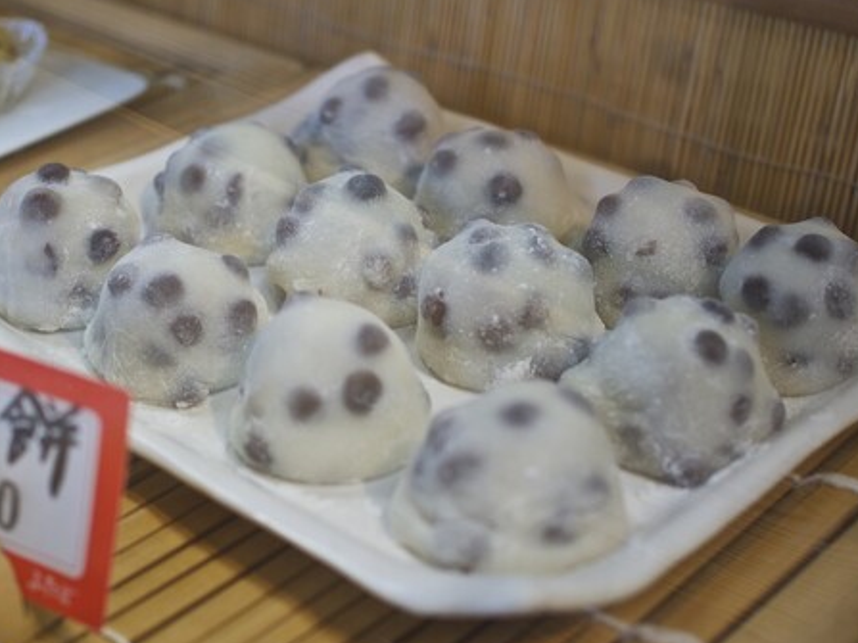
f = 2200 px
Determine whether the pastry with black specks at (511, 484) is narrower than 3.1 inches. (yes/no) yes
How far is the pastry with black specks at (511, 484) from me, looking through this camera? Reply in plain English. Depth: 19.9 inches.
